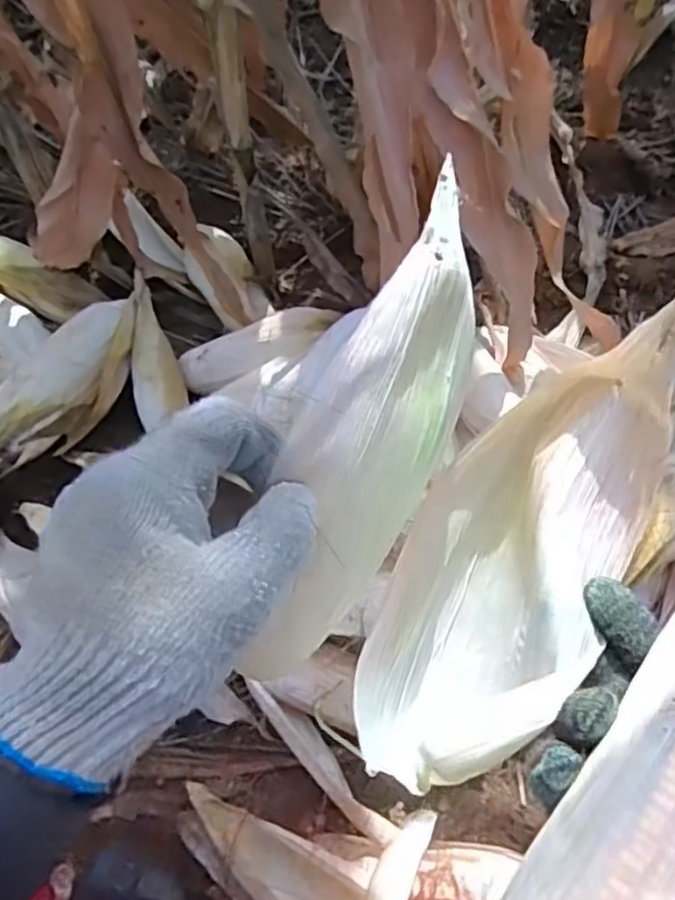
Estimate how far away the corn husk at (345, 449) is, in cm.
28.9
